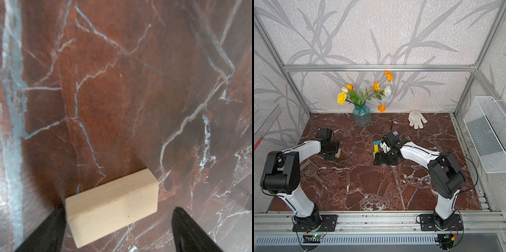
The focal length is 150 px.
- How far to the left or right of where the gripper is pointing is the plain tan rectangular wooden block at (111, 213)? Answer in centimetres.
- left: 0.4 cm
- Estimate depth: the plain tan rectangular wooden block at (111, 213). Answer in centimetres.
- approximately 9.1 cm
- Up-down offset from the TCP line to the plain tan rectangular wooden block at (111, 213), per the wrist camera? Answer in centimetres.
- up: 0.5 cm
